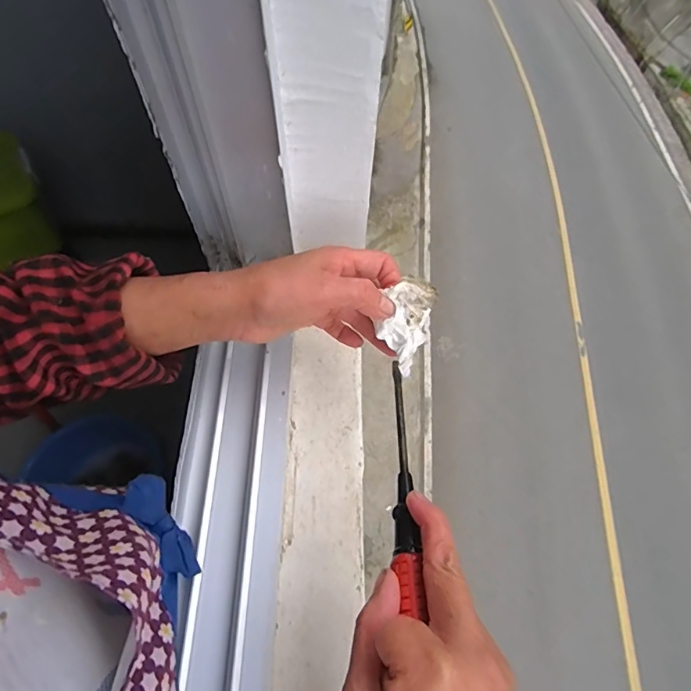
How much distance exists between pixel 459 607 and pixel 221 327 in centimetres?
21.3

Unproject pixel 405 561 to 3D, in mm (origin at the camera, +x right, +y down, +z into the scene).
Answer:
(33, 118, 249)

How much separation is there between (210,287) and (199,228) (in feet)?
0.326

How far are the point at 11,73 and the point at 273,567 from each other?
1490mm

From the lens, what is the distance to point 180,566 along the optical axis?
27.7 cm

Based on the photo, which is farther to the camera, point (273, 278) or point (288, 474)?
point (288, 474)

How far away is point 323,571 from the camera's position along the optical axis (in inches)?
13.28

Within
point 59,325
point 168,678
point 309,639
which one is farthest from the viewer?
point 309,639

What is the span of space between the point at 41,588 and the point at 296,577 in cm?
16.7

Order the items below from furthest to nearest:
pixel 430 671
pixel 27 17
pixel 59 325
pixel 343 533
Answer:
1. pixel 27 17
2. pixel 343 533
3. pixel 59 325
4. pixel 430 671

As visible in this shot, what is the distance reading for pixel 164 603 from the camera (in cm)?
26.1

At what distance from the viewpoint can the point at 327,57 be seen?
0.878ft

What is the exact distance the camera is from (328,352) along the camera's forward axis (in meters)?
0.418

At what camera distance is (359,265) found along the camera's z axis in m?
0.330

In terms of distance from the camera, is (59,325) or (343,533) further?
(343,533)

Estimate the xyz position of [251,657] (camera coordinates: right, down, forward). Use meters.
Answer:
(-0.061, 0.202, 0.297)

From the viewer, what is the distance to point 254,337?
1.034ft

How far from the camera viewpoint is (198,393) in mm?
371

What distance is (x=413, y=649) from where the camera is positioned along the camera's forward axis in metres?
0.189

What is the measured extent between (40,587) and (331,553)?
7.56 inches

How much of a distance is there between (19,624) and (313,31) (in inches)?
12.67

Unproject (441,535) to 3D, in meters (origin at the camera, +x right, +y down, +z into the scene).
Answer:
(0.051, 0.101, 0.244)

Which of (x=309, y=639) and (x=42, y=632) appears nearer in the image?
(x=42, y=632)
